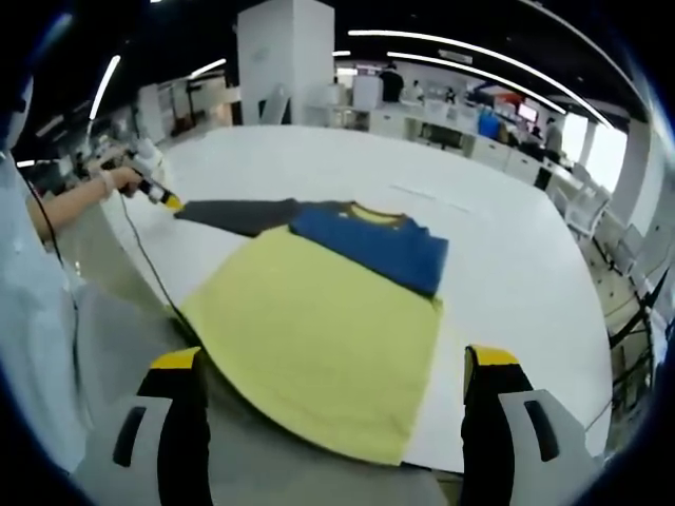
<question>the spot at (x=213, y=97) further than 1000 cm from cam
(Y/N)</question>
<answer>N</answer>
<question>Is the spot at (x=438, y=235) farther from the camera than the spot at (x=253, y=81)? (Y/N)</question>
<answer>N</answer>
<question>checking depth order, the spot at (x=245, y=314) or the spot at (x=407, y=167) nearer the camera?</question>
<answer>The spot at (x=245, y=314)</answer>
<question>From where the camera is, is the spot at (x=371, y=276) the more distant one compared to the spot at (x=468, y=139)? (Y/N)</question>
<answer>N</answer>
